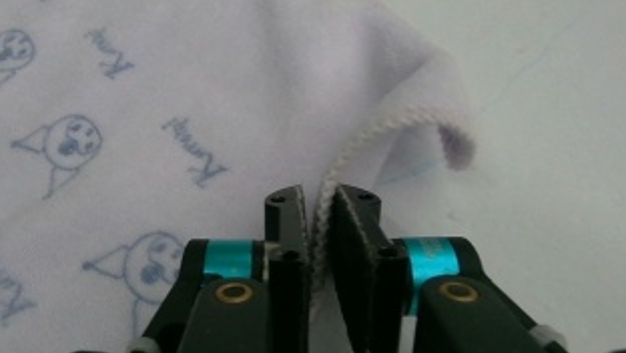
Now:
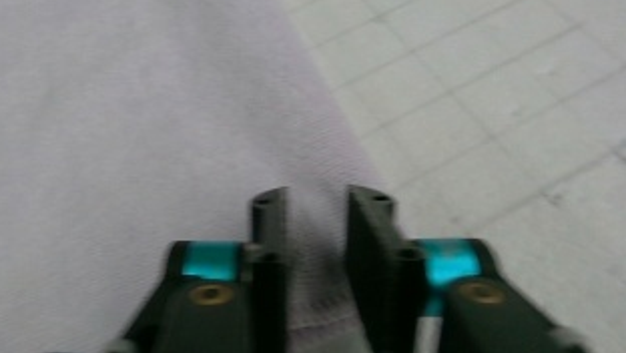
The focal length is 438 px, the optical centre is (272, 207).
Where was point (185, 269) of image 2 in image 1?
on the gripper
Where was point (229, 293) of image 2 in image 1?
on the gripper
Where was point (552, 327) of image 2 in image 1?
on the gripper
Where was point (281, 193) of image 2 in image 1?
on the gripper
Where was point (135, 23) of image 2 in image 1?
out of view
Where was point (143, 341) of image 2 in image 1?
on the gripper
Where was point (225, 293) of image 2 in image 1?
on the gripper
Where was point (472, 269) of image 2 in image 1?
on the gripper
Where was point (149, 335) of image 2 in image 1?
on the gripper
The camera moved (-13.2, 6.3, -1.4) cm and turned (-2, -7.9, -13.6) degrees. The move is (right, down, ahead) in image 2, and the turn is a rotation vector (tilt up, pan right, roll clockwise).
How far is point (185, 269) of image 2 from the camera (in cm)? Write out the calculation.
In image 1: it moves with the camera, so can't triangulate
Depth ≈ 7.7 cm
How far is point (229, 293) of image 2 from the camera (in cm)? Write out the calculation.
In image 1: it moves with the camera, so can't triangulate
Depth ≈ 6.8 cm
